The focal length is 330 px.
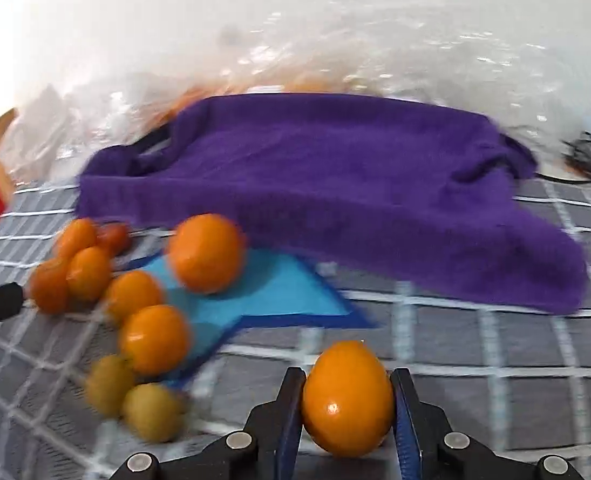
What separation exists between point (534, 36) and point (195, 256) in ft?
1.648

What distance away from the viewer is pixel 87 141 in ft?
1.234

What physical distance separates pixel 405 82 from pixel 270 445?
1.217 ft

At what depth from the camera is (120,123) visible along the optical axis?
38.0cm

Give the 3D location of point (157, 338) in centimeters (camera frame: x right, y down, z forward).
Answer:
(-6.0, 3.9, 13.0)

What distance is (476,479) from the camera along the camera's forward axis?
4.8cm

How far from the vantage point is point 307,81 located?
15.66 inches

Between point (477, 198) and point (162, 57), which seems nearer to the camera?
point (477, 198)

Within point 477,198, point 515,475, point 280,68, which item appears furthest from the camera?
point 280,68

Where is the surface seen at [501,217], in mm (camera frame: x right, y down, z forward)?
(99, -14, 140)

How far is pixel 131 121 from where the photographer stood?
37.8 cm

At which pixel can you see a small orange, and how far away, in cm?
[347, 406], 8.5 cm

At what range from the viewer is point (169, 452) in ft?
0.356

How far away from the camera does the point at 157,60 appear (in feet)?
1.677

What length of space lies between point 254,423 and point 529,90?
43.7 centimetres

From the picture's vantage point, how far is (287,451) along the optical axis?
72 mm

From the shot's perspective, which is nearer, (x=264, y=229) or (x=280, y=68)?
(x=264, y=229)

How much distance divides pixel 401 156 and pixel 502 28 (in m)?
0.300
